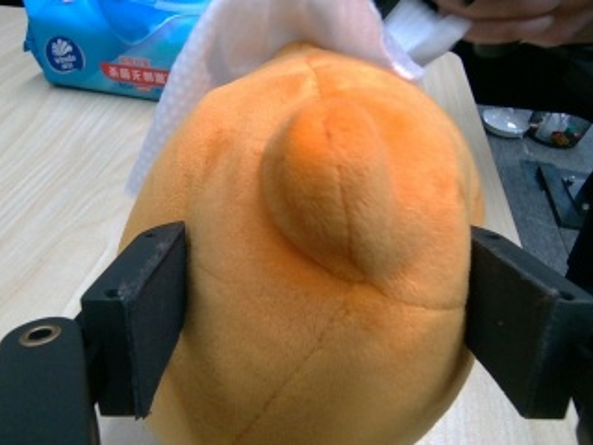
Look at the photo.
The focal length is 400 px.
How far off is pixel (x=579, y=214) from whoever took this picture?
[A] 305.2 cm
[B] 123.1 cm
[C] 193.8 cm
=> [B]
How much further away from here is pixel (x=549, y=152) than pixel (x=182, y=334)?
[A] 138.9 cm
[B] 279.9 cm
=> [A]
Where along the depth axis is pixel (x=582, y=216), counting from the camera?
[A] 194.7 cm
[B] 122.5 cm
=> [B]
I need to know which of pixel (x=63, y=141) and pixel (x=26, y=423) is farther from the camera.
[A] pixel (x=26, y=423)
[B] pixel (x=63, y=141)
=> [B]
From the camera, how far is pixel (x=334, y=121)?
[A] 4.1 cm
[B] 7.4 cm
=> [B]
